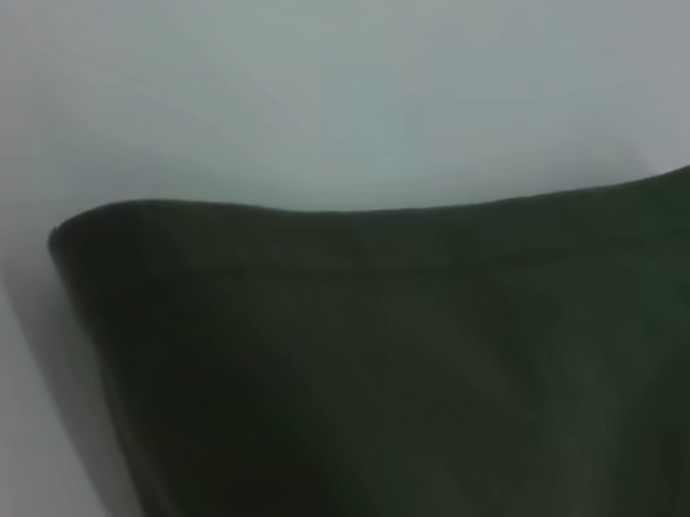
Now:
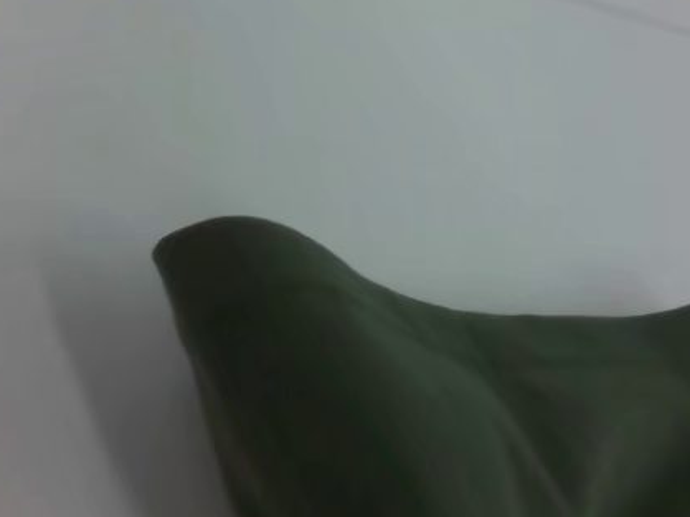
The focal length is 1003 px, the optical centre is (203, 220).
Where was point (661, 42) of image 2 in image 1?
out of view
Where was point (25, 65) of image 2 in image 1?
out of view
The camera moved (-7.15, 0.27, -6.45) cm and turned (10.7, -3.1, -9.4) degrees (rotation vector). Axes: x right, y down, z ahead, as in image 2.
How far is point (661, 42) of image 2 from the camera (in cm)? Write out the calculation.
Same point in image 1: out of view, so can't triangulate
Estimated depth ~ 55.6 cm
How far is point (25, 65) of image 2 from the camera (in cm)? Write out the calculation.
Same point in image 1: out of view, so can't triangulate
Estimated depth ~ 26.5 cm
